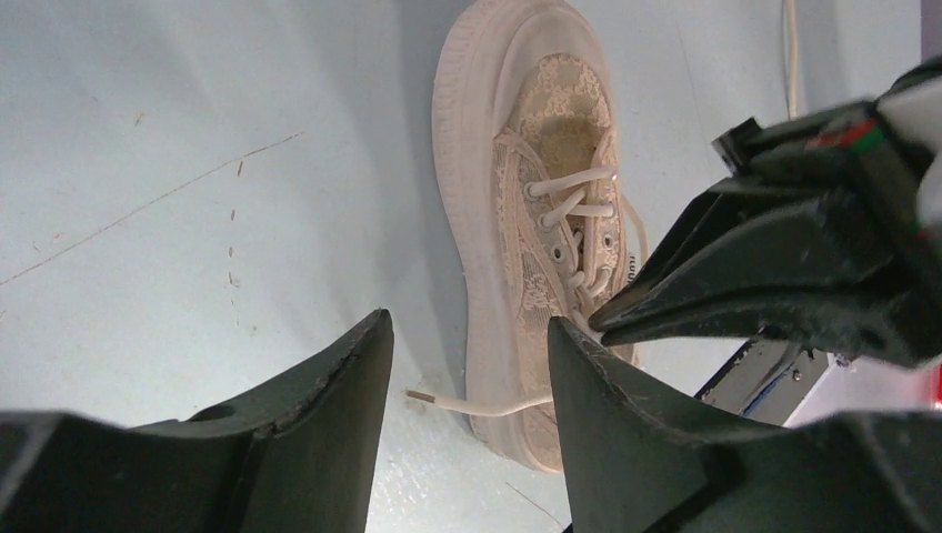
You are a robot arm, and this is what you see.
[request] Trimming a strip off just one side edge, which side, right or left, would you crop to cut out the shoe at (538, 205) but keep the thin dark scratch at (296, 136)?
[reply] Right.
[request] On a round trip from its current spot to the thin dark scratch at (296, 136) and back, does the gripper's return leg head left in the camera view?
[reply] No.
